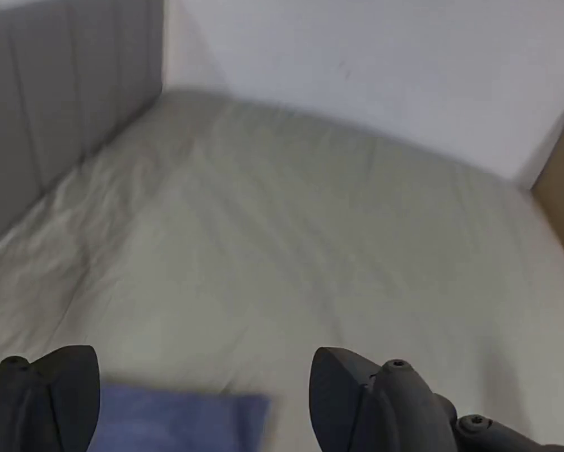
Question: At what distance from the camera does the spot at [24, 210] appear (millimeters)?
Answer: 441 millimeters.

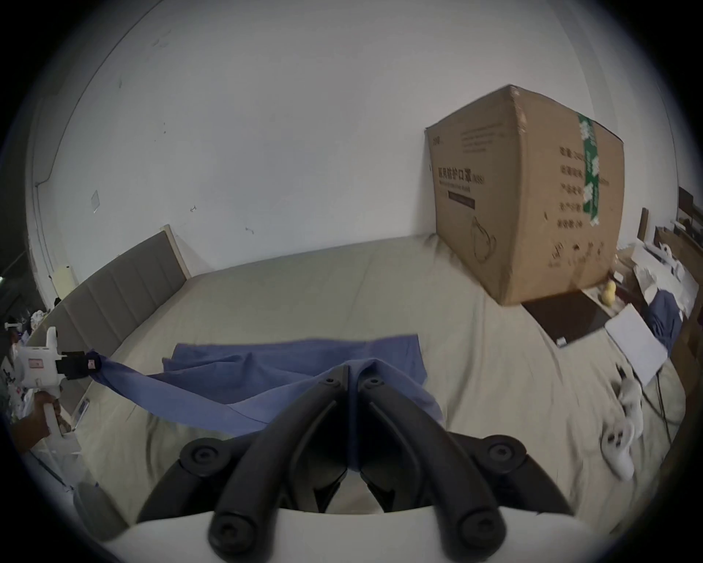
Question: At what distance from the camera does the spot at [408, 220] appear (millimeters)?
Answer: 950 millimeters.

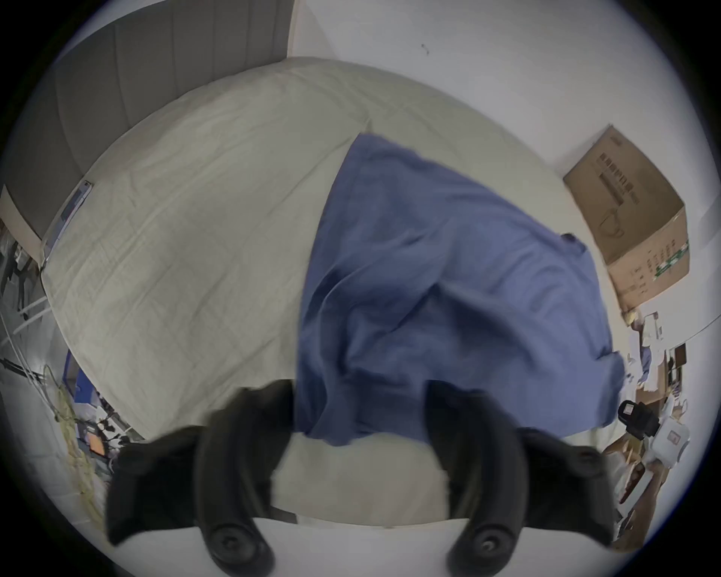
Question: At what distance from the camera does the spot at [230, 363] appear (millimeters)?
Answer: 118 millimeters.

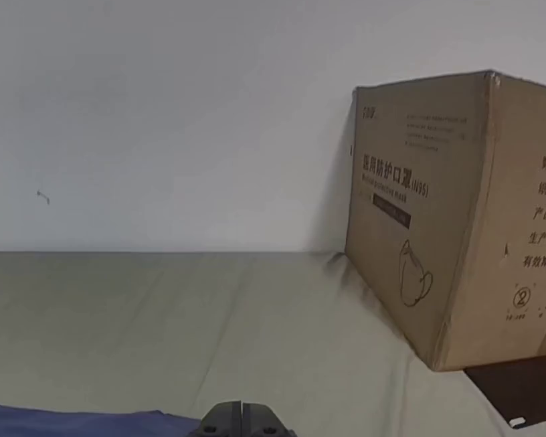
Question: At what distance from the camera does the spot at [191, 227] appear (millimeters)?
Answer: 1115 millimeters.

